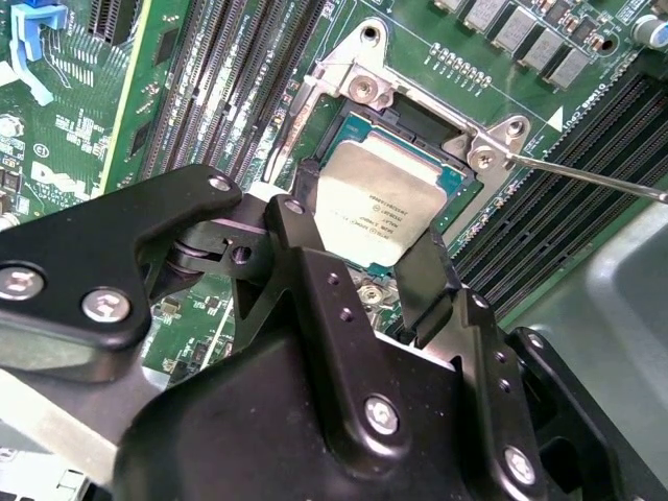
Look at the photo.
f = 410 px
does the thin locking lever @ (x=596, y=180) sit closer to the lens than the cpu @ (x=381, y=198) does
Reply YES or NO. YES
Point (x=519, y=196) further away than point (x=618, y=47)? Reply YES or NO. YES
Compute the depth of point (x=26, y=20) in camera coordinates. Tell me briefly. Close to 108 mm.
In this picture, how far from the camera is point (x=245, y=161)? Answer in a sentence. The camera is 142 mm from point (x=245, y=161).
